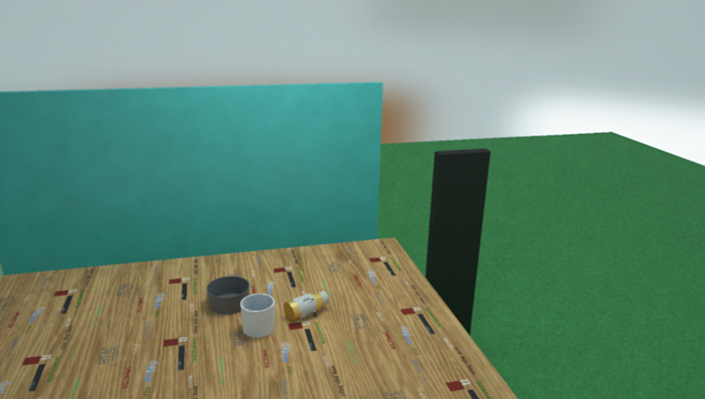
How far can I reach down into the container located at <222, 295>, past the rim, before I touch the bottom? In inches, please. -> 1.6
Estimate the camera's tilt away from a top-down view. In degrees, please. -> 69
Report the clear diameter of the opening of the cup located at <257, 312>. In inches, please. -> 2.4
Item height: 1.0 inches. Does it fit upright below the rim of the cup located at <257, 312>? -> yes
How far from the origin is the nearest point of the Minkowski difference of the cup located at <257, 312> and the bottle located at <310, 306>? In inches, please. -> 1.2
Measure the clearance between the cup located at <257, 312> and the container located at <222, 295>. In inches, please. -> 1.5
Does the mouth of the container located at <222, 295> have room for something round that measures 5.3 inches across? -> no
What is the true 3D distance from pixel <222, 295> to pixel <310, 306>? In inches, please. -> 8.6
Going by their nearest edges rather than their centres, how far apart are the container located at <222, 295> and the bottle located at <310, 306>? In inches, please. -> 3.4
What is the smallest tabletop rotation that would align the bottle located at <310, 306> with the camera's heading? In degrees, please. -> 51
